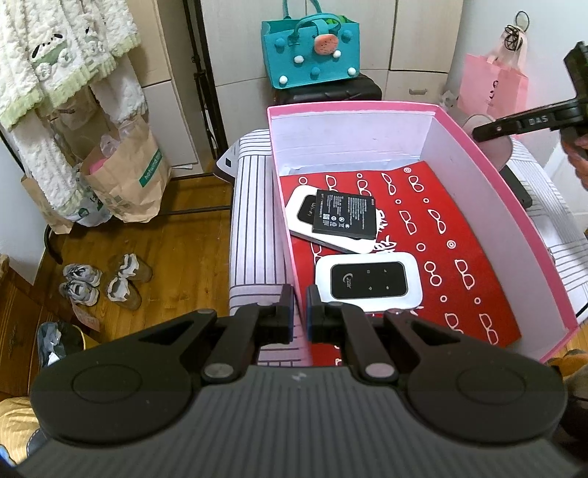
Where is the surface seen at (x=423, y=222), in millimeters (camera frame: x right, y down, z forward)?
(140, -5, 282)

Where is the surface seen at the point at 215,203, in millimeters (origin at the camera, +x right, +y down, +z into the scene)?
(-376, -111, 1225)

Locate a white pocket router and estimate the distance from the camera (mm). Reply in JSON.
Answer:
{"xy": [368, 283], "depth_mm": 241}

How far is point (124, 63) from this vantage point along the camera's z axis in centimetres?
73.4

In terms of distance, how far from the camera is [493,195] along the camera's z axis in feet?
0.713

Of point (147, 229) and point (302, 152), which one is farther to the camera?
point (147, 229)

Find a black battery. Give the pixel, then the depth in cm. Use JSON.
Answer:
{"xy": [345, 215], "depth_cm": 27.7}

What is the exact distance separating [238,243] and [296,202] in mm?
78

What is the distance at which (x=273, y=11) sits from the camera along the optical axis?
705 mm

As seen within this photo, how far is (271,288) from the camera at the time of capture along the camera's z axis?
258 mm

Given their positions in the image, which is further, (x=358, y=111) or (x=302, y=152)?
(x=302, y=152)

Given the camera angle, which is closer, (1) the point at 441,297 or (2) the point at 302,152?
(1) the point at 441,297

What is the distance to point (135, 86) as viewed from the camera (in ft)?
2.755

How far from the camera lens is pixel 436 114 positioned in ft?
0.935

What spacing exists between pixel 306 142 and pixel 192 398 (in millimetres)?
293

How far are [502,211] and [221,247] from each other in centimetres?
101.8

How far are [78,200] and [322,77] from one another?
86.7 centimetres

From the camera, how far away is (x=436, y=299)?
0.228m

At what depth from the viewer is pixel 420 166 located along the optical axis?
13.04 inches
